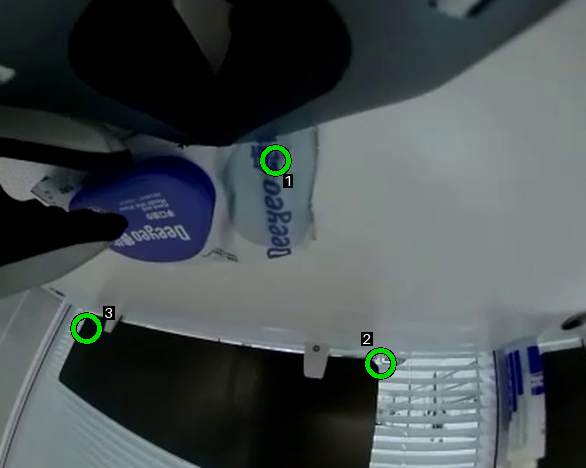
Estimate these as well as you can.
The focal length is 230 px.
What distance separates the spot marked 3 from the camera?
Seen from the camera, the spot marked 3 lies at a depth of 455mm.
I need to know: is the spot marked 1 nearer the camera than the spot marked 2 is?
Yep.
